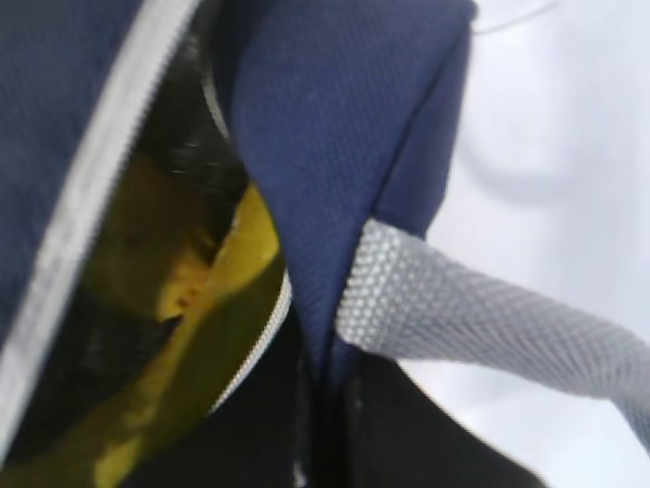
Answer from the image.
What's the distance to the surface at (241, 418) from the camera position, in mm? Roughly 71 mm
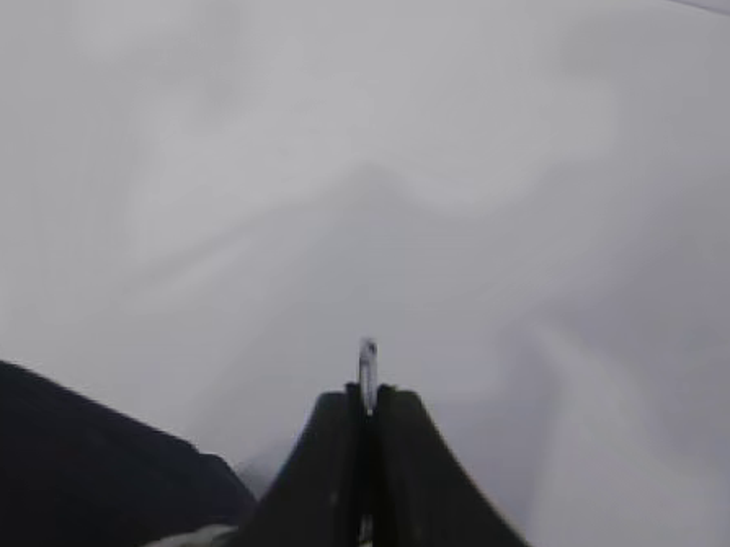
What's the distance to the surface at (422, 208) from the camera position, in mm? Roughly 368 mm
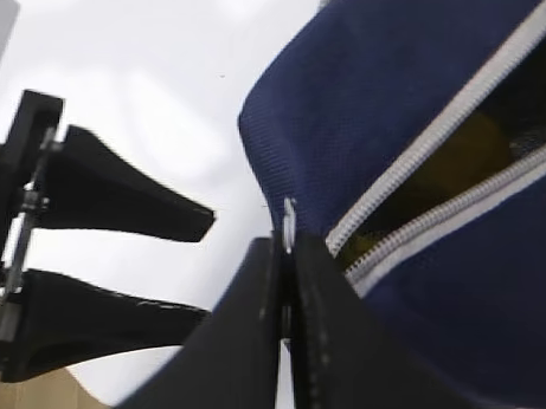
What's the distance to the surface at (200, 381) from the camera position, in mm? Roughly 72 mm
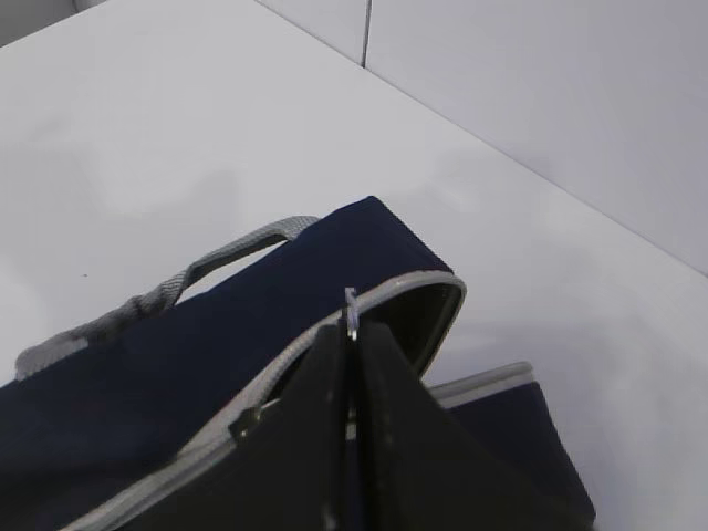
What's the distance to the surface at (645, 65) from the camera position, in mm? Roughly 399 mm
